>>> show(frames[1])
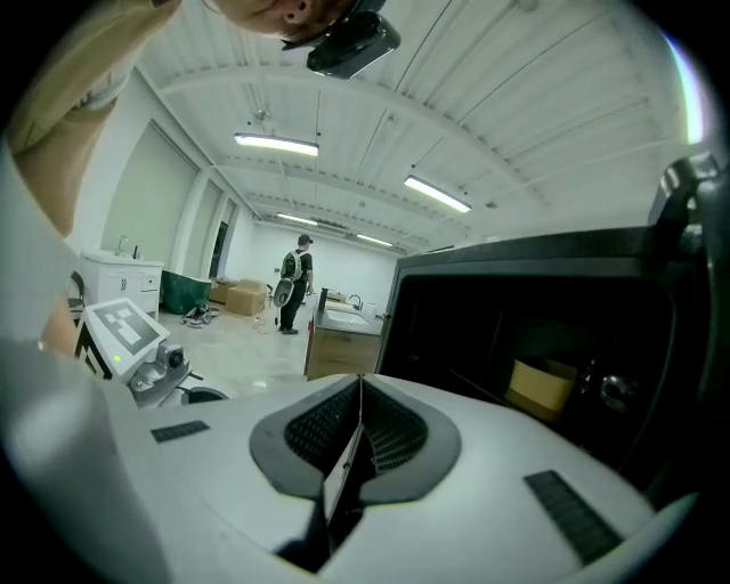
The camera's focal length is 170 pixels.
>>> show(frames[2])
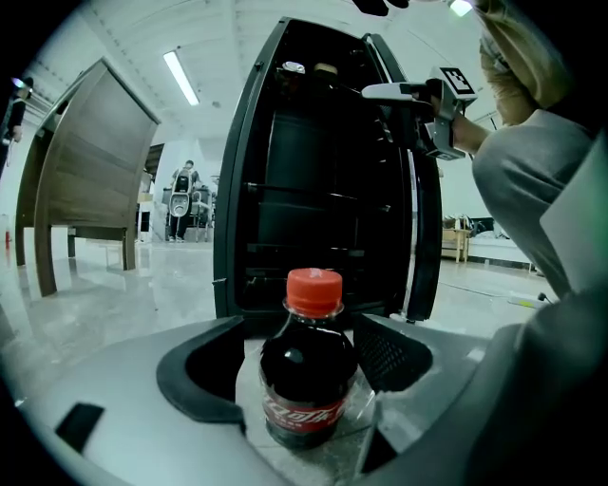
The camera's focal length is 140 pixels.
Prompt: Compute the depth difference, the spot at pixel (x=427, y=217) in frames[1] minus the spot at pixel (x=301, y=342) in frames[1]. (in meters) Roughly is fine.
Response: Around 0.9 m deeper.

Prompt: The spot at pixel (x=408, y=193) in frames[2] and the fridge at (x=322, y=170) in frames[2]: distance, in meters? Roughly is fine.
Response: About 0.4 m apart.

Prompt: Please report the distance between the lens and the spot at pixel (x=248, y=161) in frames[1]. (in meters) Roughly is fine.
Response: Roughly 2.5 m.

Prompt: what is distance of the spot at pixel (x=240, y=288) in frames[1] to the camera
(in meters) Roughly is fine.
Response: It's about 3.3 m away.

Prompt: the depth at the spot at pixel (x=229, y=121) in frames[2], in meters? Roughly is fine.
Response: It's 2.6 m away.

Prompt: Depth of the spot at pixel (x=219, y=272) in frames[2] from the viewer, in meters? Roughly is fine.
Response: About 0.2 m from the camera.

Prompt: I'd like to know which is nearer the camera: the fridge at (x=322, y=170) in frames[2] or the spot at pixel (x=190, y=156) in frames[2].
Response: The nearer one is the fridge at (x=322, y=170) in frames[2].

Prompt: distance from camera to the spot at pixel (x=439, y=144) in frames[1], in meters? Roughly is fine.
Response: 1.7 m from the camera.

